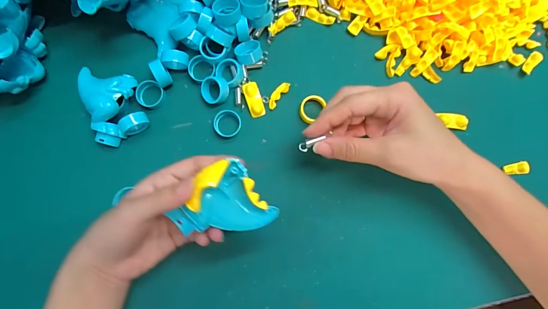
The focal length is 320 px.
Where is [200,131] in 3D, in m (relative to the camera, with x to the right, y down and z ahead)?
(-0.071, -0.022, 0.301)

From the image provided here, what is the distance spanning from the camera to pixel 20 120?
30.2 cm

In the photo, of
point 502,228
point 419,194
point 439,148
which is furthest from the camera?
point 419,194

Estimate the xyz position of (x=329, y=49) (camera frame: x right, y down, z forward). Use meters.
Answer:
(0.056, -0.106, 0.318)

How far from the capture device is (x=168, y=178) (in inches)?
10.03

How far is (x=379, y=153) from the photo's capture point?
0.229m

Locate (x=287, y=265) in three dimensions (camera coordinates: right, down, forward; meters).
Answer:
(0.013, 0.103, 0.293)

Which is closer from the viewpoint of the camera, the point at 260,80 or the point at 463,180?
the point at 463,180

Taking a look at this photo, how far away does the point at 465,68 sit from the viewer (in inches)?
12.47

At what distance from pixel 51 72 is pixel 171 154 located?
140 mm

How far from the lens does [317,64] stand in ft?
1.041

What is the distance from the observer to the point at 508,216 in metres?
0.230

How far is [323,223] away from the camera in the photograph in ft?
0.971

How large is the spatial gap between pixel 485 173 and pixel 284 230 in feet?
0.550

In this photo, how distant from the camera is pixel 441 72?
316 millimetres

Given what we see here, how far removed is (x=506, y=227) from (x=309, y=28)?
9.58 inches

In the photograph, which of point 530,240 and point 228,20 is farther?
point 228,20

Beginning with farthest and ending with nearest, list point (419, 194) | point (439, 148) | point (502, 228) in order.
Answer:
point (419, 194) → point (502, 228) → point (439, 148)

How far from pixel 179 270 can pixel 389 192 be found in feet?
0.659

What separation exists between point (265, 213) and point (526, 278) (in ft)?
0.743

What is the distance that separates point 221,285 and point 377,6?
299mm

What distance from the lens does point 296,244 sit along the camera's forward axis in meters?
0.294
